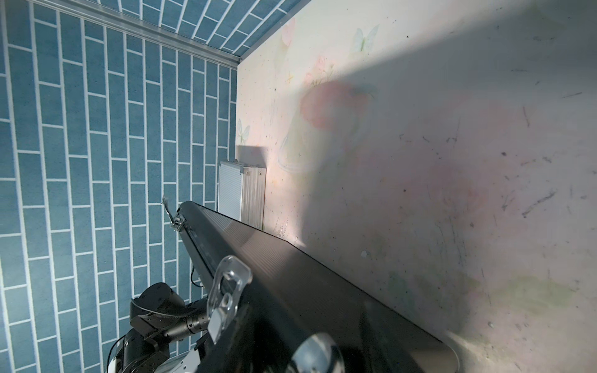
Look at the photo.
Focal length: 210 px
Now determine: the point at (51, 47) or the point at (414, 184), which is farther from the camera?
Probably the point at (51, 47).

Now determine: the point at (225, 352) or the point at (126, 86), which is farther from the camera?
Probably the point at (126, 86).

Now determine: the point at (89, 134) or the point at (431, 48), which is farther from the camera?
Probably the point at (89, 134).

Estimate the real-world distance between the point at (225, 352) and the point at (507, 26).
About 0.30 m apart.

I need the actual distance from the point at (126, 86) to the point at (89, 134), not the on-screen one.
Straight line: 0.15 m.

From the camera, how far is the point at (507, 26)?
Depth: 0.18 m.

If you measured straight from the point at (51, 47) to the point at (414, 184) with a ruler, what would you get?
I'd say 0.80 m.

